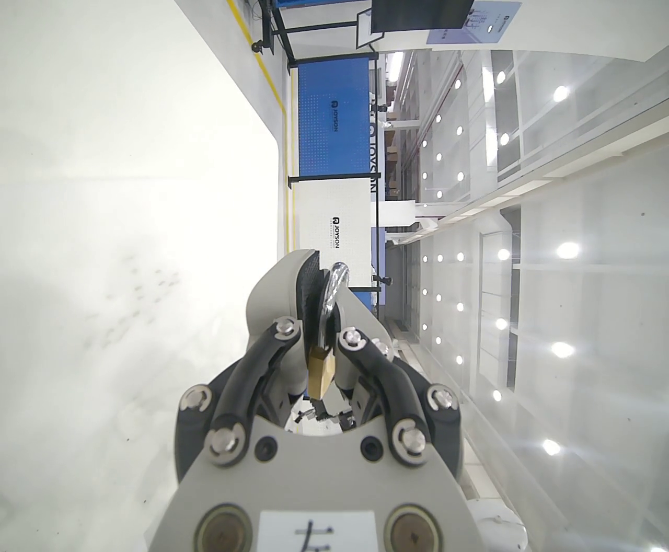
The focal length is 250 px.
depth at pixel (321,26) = 8 feet.
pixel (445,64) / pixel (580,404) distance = 26 feet.
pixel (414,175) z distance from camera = 27 feet.
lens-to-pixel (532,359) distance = 17 feet.
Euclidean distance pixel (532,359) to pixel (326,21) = 23 feet.
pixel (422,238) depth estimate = 29 feet.
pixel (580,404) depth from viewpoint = 14 feet.
